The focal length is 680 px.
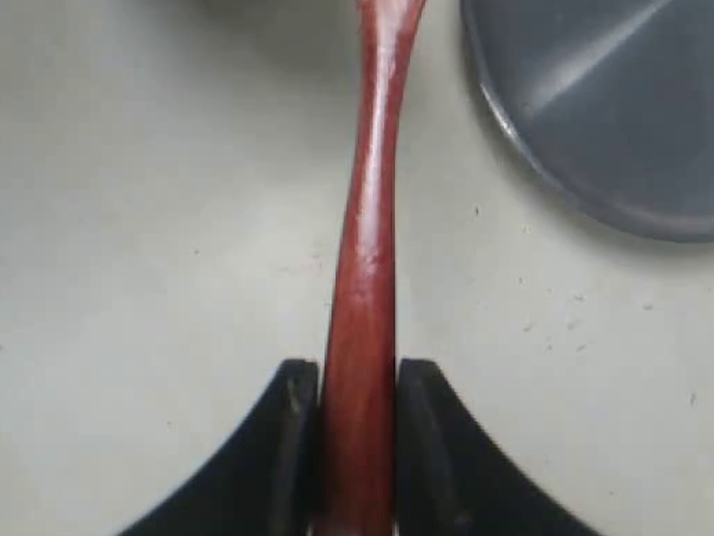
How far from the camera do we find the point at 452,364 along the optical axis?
271 mm

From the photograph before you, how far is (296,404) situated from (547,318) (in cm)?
19.7

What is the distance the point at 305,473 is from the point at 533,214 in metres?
0.19

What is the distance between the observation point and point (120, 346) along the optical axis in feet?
0.78

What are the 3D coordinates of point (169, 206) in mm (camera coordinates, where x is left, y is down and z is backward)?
(64, -21, -231)

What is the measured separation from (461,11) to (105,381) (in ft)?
0.57

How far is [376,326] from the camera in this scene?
109 millimetres

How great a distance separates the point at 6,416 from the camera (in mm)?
236

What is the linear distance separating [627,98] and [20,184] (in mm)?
216

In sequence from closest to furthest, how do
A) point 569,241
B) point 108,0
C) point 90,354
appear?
point 108,0 → point 90,354 → point 569,241

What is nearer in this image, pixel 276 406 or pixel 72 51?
pixel 276 406

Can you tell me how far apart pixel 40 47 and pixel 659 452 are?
29.1 centimetres

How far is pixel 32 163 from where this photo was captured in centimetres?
21.8

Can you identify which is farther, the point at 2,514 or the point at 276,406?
the point at 2,514

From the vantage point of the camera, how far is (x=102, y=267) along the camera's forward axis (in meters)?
0.23

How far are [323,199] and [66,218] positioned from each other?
0.280 ft

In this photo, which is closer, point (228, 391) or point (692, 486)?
point (228, 391)

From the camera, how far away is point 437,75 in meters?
0.24

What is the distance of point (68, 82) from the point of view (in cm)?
21.4

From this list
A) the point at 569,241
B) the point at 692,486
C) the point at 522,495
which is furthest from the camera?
the point at 692,486

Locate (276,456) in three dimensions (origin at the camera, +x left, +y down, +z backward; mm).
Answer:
(10, 23, -85)

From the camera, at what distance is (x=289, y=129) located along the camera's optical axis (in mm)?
233

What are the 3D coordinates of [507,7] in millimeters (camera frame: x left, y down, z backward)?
(-52, -90, -232)
